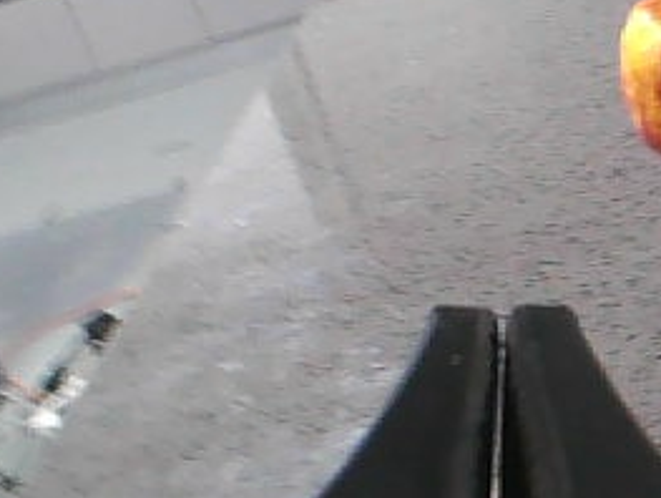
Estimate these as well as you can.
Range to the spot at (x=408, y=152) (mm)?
558 mm from the camera.
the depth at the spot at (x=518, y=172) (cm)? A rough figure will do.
Around 49 cm.
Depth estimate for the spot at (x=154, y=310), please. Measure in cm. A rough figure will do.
50 cm, roughly.
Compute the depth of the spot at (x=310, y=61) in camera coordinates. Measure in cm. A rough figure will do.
75 cm or so.
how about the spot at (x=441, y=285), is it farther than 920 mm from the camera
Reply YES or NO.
NO
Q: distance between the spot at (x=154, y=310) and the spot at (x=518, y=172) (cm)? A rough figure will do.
It's about 15 cm.
